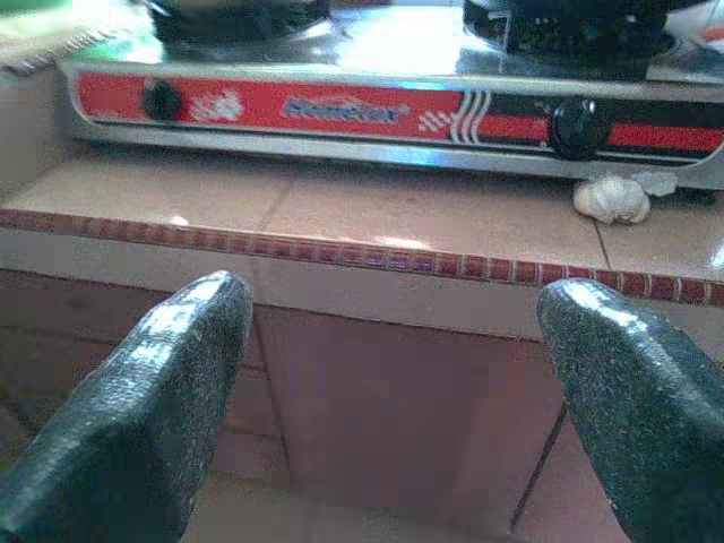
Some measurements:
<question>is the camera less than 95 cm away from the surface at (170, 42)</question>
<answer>Yep</answer>
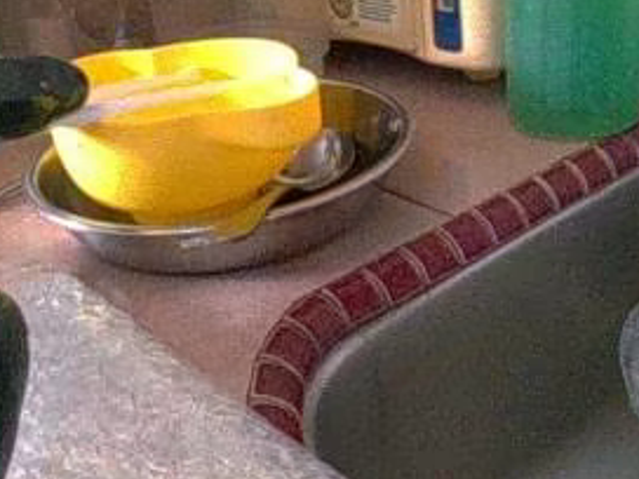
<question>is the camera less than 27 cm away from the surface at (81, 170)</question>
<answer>Nope</answer>
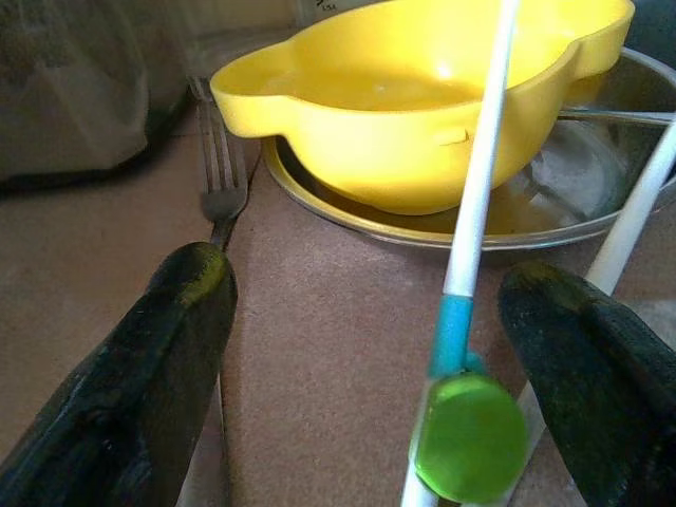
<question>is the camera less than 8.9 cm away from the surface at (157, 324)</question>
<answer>Yep</answer>
